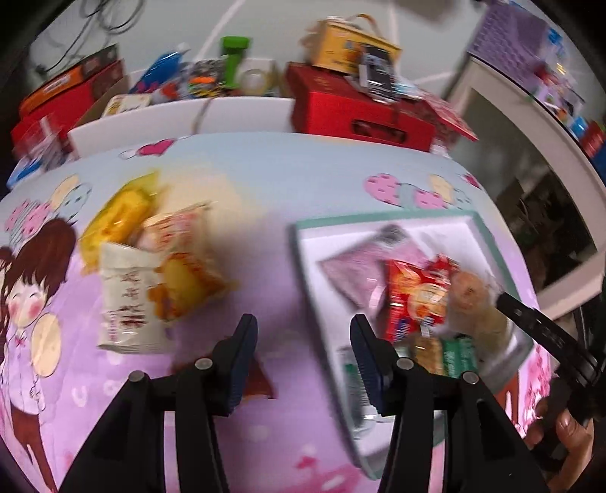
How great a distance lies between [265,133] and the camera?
0.31 m

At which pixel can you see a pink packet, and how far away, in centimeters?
(352, 273), 18.8 centimeters

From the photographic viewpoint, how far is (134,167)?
0.23 meters

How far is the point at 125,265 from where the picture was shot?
0.15 meters

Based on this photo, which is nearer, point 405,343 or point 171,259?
point 171,259

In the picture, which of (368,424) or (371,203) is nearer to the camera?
(368,424)

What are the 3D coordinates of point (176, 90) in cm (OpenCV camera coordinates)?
(-26.7, -36.3, 34.2)

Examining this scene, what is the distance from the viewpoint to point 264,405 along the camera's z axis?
0.489 feet

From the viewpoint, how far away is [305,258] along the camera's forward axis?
215 mm

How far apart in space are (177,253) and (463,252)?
1.107 feet

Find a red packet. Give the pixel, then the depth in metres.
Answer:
(417, 296), 0.172 metres

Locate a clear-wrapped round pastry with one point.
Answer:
(474, 299)

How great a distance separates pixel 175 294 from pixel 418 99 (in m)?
0.67

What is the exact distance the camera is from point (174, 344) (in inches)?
6.08

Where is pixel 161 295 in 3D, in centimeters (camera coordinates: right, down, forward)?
(-11.0, 2.7, 15.7)

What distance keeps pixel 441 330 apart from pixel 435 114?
0.53 m

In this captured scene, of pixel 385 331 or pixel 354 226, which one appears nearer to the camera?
pixel 385 331

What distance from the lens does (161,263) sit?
0.513ft

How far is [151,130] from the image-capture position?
27.0 centimetres

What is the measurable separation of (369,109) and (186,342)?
0.48 m
